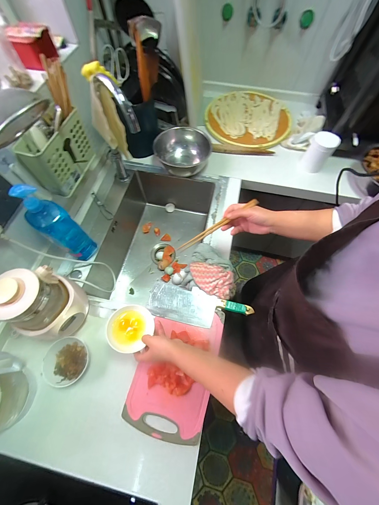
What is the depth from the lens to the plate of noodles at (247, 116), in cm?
95.9
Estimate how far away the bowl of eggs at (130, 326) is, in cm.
50.9
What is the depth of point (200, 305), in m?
0.61
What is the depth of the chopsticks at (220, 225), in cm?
52.0
